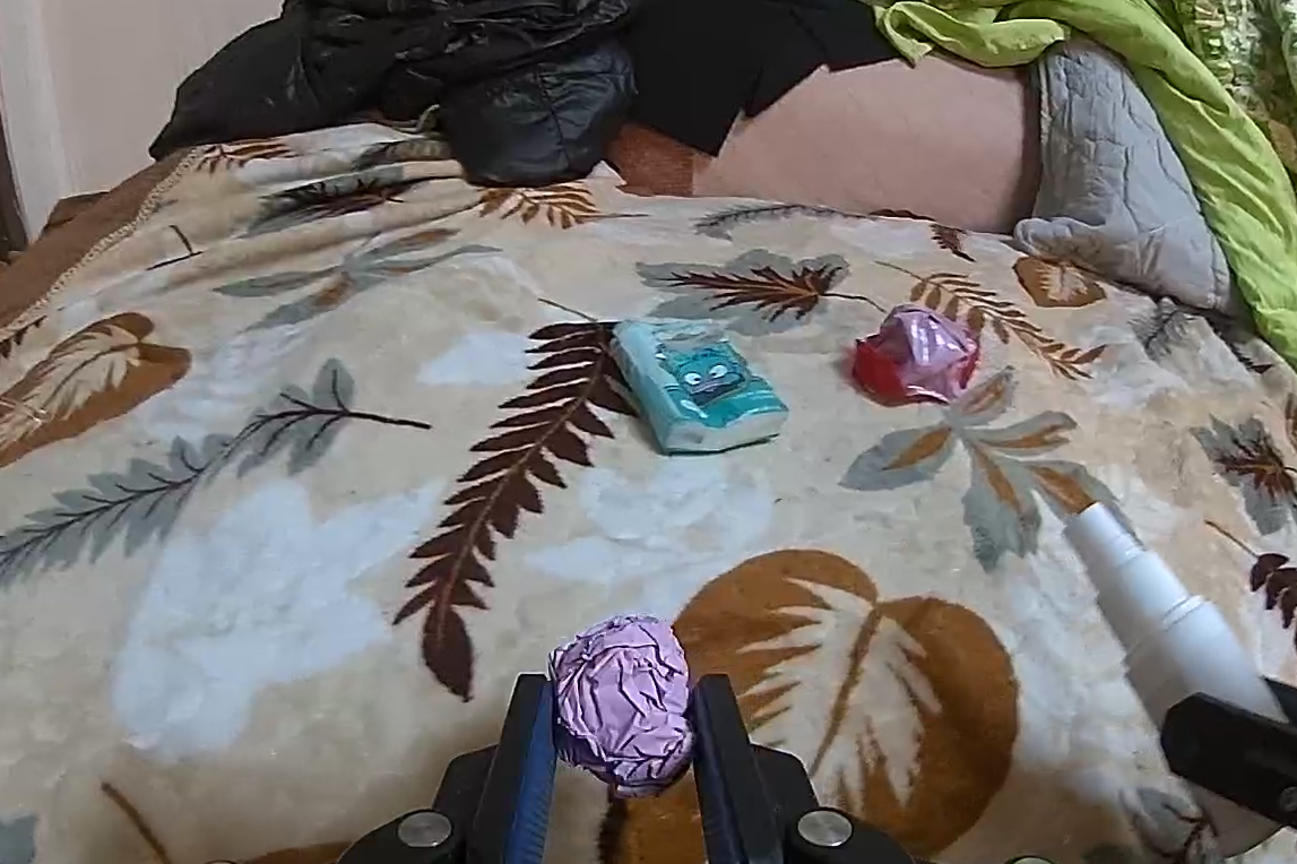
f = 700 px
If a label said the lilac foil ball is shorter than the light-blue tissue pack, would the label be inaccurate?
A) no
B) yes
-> A
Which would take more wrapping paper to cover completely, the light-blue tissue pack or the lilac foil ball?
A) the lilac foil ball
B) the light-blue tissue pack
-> B
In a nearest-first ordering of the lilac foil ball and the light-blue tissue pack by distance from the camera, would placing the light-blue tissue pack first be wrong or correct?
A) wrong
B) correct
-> A
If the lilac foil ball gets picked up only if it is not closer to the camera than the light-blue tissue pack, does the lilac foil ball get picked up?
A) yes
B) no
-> B
